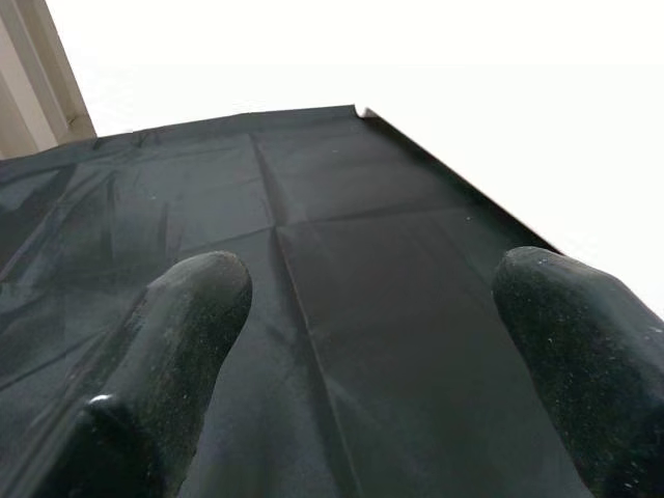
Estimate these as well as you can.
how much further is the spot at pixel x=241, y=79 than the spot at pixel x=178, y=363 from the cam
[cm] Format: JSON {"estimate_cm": 49.4}
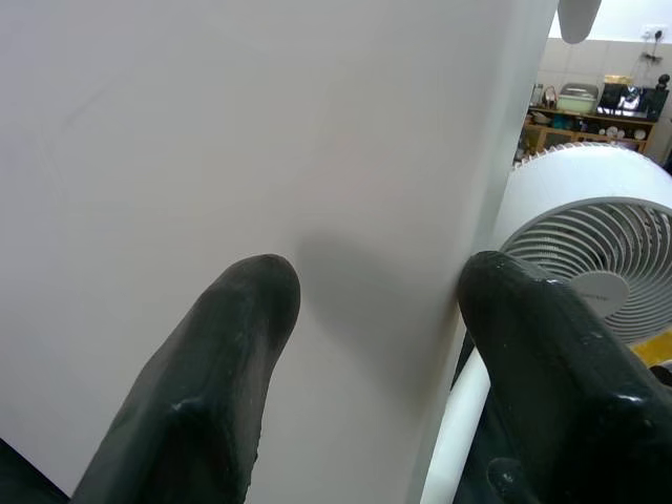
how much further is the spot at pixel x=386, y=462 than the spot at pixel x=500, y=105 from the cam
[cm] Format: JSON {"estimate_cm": 3.4}
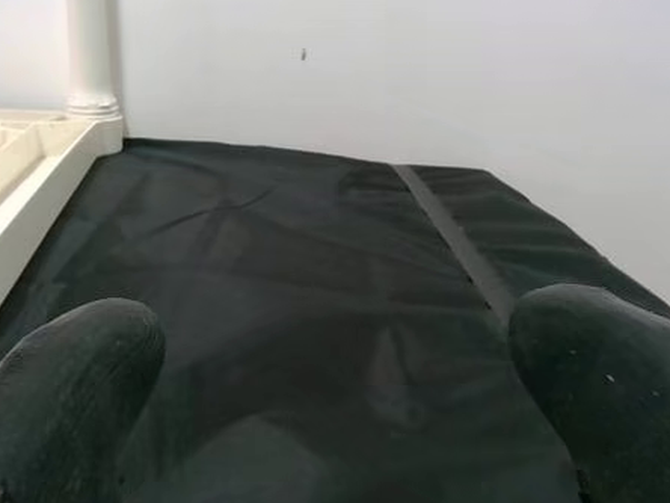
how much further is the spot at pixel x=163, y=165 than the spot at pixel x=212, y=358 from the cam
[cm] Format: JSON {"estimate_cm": 27.2}
